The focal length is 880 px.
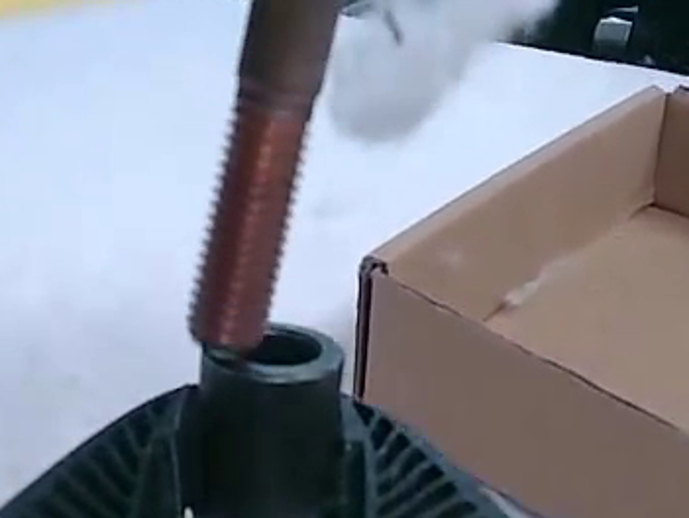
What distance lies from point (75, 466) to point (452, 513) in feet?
0.152

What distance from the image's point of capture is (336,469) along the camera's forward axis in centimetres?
12.2

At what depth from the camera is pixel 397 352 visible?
19.9cm

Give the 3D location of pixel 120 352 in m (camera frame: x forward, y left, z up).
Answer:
(0.242, 0.062, -0.026)

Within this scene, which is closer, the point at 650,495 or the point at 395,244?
the point at 650,495

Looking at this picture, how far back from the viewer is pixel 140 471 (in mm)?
107

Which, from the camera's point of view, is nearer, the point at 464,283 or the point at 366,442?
the point at 366,442

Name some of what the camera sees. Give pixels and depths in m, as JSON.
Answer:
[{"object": "black sleeve", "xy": [262, 475], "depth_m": 0.118}]

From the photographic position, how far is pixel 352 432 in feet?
0.401

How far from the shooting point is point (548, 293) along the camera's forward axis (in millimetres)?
262

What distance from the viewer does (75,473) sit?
10.7 centimetres

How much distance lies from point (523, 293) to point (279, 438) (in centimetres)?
15.5

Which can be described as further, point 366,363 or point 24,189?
point 24,189

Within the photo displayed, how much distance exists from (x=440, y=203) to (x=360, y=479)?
212 mm

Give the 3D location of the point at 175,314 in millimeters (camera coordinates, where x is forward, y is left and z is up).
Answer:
(258, 50, -17)

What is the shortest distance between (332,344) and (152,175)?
227mm

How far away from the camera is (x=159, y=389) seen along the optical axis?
228mm

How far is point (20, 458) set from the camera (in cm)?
20.5
